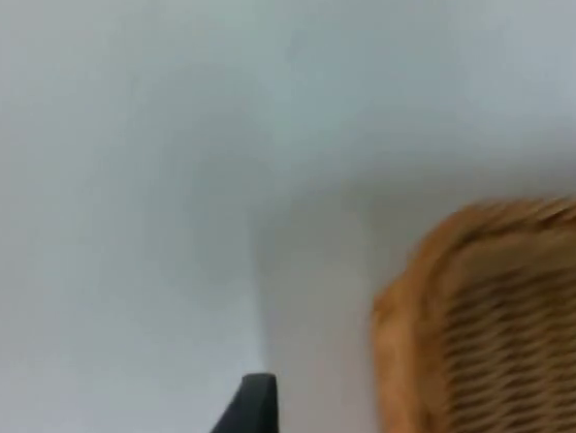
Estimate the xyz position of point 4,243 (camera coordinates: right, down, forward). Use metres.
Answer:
(-0.095, 0.009, 0.216)

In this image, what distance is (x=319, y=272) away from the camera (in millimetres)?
260

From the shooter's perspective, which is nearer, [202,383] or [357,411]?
[202,383]

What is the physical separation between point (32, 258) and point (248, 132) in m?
0.09

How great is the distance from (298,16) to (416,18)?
0.182 ft

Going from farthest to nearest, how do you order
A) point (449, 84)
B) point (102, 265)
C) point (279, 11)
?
point (449, 84), point (279, 11), point (102, 265)

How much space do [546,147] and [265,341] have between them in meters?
0.17

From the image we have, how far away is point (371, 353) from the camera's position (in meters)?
0.27

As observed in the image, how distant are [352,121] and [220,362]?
112 millimetres

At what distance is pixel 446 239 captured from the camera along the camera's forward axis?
0.20 metres

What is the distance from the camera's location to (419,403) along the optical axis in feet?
0.66

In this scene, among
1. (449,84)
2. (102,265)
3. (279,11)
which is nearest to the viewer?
(102,265)

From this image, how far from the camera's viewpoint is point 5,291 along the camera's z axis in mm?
216

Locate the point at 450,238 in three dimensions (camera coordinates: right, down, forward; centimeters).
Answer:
(5.1, 0.7, 19.8)

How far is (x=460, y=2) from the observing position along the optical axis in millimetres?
285

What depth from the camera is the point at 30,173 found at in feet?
0.72

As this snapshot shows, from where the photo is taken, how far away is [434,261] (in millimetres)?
197

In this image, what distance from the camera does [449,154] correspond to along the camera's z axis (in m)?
0.28

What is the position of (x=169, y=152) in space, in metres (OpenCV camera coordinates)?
(-0.044, -0.024, 0.236)

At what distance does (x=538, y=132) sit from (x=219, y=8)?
161mm

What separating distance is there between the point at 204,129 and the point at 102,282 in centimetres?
6.8

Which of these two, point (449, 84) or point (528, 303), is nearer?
point (528, 303)

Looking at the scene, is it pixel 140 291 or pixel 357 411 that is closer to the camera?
pixel 140 291
